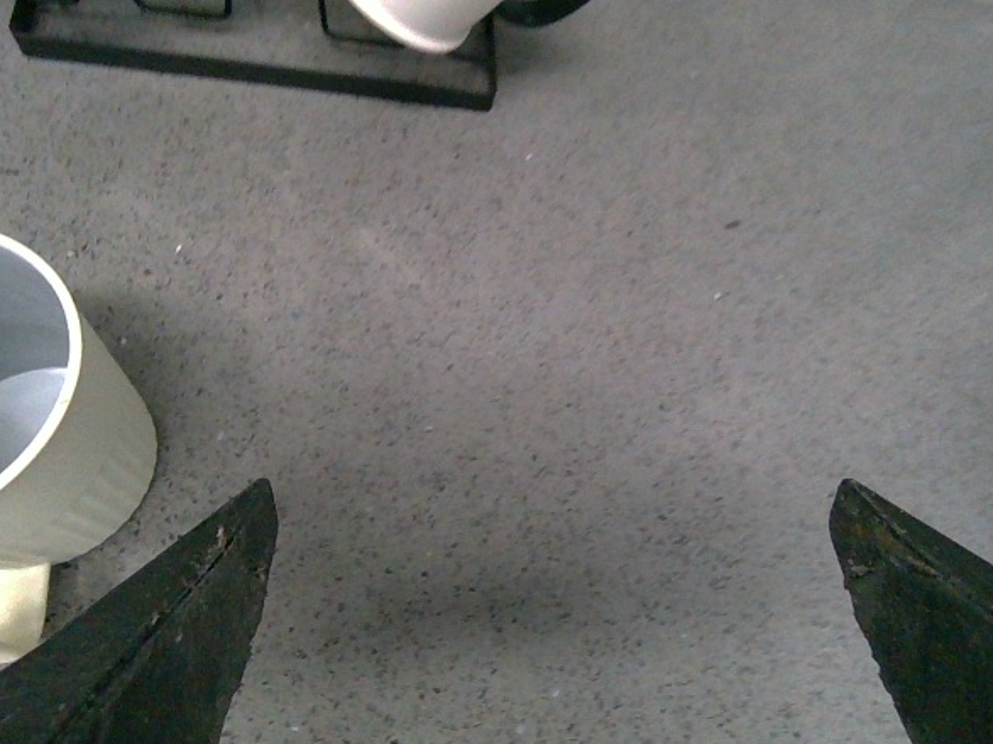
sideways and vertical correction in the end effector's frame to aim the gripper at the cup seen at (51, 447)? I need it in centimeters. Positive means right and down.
(-11.3, 3.2)
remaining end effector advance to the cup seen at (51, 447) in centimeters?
5.1
